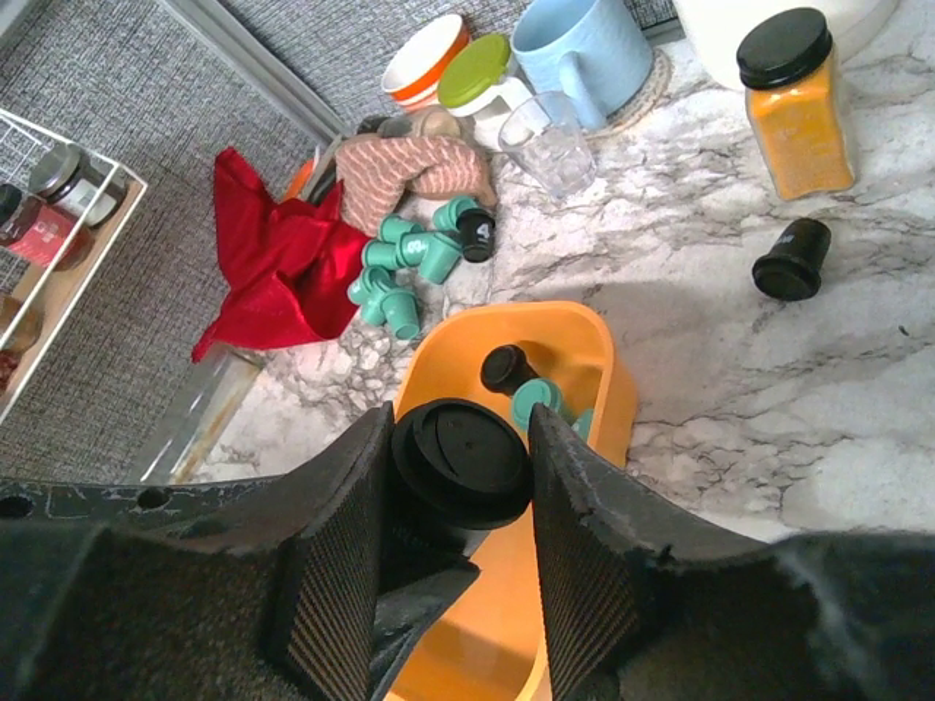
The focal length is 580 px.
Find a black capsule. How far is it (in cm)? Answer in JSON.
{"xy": [504, 365], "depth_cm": 38.9}
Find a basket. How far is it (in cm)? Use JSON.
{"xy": [586, 330], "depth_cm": 35.5}
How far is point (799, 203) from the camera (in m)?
0.360
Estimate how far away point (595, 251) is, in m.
0.449
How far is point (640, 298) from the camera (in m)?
0.403
